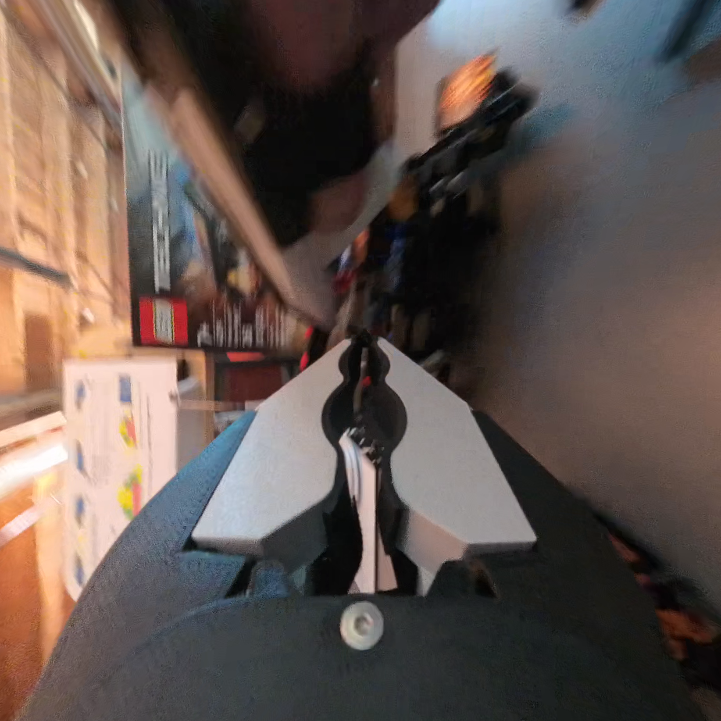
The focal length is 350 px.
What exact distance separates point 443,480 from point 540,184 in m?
0.131

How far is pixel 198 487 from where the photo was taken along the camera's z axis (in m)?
0.073

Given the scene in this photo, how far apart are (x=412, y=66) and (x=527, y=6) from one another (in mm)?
126

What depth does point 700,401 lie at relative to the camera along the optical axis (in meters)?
0.090

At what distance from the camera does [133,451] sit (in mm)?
349

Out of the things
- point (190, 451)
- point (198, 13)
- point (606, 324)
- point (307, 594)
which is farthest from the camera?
point (190, 451)

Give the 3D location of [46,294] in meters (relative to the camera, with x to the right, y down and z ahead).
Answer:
(-4.020, -0.827, 4.655)

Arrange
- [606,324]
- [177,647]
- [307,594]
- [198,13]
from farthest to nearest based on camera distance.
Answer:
[307,594] → [606,324] → [198,13] → [177,647]

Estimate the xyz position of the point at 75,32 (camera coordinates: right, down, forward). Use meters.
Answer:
(-3.262, -3.742, 4.342)

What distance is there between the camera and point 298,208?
0.343 ft

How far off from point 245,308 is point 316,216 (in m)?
0.172

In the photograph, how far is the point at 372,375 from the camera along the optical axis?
12.6 cm

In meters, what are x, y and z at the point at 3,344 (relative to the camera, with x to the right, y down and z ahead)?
(-3.655, -0.154, 3.700)

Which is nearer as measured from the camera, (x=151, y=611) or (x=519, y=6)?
(x=151, y=611)

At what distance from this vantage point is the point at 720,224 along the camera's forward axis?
88 mm

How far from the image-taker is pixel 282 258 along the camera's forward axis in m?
0.115

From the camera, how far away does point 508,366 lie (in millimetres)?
160

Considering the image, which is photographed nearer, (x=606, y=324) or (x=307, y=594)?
(x=606, y=324)

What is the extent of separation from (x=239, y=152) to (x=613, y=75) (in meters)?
0.121

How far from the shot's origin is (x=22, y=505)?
3720mm

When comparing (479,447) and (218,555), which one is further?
(479,447)

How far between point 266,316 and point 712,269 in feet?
0.788

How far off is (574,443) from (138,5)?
0.532 feet
